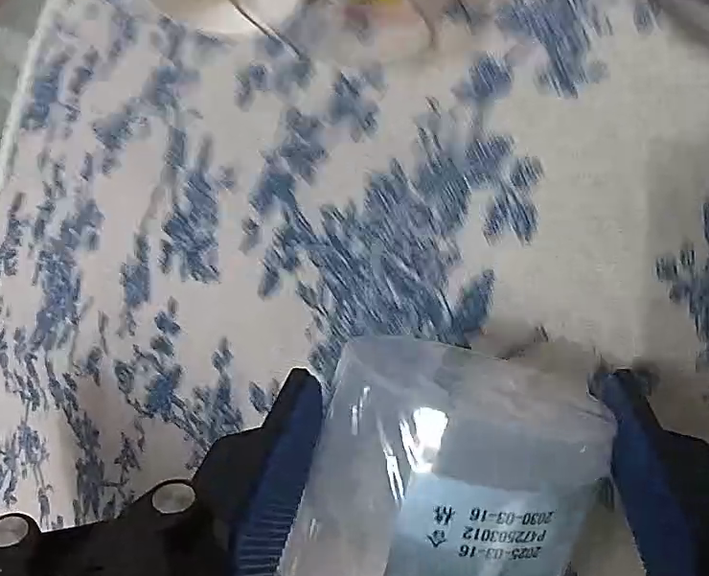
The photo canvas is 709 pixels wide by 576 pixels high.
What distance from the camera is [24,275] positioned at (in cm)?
35.3

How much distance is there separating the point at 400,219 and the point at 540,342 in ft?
0.184

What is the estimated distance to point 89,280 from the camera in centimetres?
28.7

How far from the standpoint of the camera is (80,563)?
0.073 meters

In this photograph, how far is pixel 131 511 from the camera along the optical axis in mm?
80

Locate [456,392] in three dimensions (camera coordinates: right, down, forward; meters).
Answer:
(0.018, 0.019, 0.103)

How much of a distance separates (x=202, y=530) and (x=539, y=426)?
0.058 meters

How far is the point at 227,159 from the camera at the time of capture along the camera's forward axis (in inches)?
8.93

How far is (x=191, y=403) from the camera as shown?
8.65 inches

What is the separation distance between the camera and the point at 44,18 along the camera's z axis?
0.456 m

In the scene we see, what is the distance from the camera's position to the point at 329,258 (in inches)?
7.33

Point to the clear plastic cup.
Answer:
(435, 560)

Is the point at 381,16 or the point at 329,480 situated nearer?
the point at 329,480

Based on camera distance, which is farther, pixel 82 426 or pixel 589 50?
pixel 82 426

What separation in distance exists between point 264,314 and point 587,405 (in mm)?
123

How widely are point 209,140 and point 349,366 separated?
0.157m

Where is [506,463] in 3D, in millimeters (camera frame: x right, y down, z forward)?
(24, 29, 92)

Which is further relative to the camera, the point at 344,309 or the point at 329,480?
the point at 344,309
